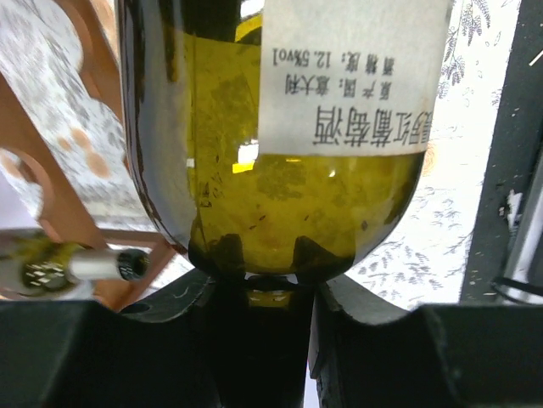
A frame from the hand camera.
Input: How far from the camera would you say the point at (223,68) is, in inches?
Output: 2.0in
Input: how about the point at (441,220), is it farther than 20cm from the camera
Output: yes
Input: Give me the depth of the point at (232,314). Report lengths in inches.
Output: 3.7in
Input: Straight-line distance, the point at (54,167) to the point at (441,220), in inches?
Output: 14.2in
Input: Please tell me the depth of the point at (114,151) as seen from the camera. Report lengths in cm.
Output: 43.0cm
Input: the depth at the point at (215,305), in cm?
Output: 9.6cm
